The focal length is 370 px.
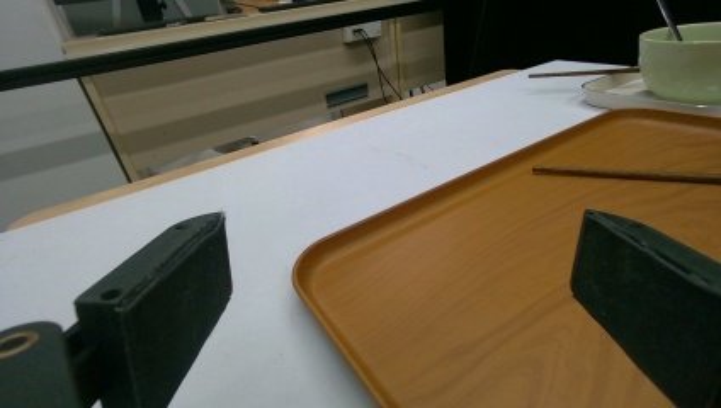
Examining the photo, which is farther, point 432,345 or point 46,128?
point 46,128

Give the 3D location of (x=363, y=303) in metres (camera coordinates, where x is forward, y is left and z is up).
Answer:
(0.194, -0.002, -0.053)

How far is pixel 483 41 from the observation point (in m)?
1.344

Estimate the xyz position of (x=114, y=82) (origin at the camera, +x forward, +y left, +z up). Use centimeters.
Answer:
(113.6, 76.3, 37.5)

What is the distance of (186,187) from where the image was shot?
360 millimetres

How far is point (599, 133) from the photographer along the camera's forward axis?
33.9 centimetres

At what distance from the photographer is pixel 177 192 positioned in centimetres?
35.2

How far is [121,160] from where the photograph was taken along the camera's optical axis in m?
1.222

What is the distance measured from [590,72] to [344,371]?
21.72 inches

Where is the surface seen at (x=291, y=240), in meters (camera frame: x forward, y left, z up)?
(0.258, 0.048, -0.026)

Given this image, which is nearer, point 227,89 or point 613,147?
point 613,147

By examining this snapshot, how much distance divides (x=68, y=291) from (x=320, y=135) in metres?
0.290

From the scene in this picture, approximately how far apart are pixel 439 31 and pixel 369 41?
1.197 ft

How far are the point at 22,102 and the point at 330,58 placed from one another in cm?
98.0

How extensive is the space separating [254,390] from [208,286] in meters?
0.101

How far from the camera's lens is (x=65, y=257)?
0.903 ft

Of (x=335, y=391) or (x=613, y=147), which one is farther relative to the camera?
(x=613, y=147)

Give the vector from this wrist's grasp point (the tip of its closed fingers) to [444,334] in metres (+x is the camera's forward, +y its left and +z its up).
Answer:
(0.057, -0.029, -0.054)

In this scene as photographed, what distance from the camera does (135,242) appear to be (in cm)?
28.2

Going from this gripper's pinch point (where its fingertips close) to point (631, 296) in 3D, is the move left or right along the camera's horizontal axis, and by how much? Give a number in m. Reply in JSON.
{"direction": "right", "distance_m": 0.044}

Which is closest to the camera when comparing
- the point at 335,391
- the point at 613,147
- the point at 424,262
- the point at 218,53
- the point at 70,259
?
the point at 335,391

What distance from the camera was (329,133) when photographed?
1.471ft

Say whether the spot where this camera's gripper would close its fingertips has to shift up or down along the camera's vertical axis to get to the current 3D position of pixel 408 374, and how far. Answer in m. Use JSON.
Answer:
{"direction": "down", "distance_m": 0.066}

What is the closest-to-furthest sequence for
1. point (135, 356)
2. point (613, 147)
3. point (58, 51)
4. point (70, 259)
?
point (135, 356), point (70, 259), point (613, 147), point (58, 51)

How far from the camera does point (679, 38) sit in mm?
405

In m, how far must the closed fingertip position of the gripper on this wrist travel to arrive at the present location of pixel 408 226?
0.139

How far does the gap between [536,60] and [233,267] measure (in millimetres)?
1280
